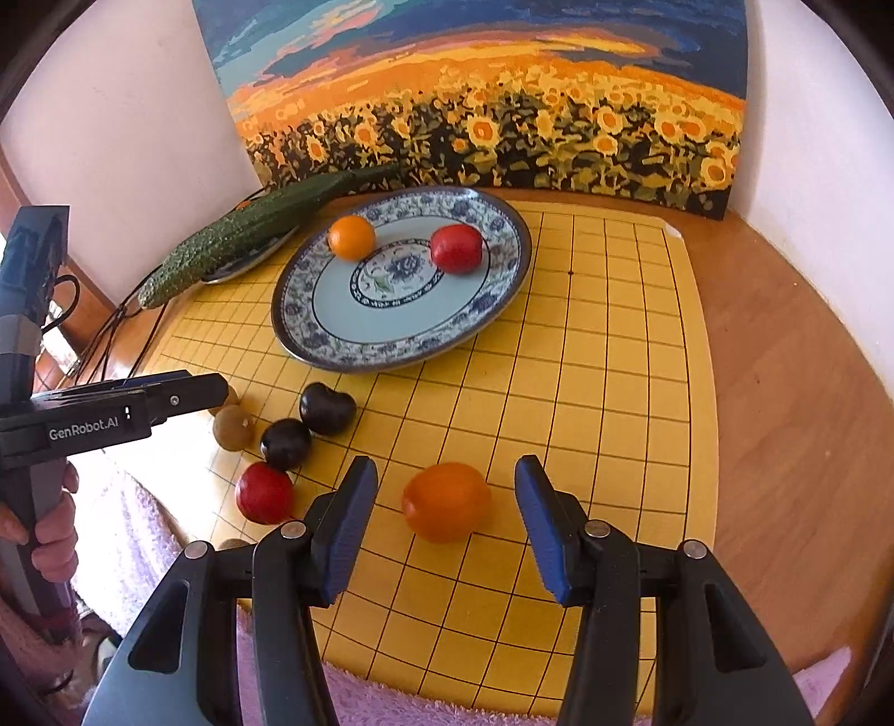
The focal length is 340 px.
The red fruit near (457,246) narrower than 2 inches? Write 1 for yes and 0 for no. 1
If you use the long green bumpy gourd as a reference, is the red fruit near (457,246) on the left or the right in the photo? Right
i want the long green bumpy gourd near (293,205) where the orange fruit near (448,497) is. how far left/right, up/down and forward/back in camera terms? Right: 5.2 inches, then down: 7.4 inches, then back: 4.9 inches
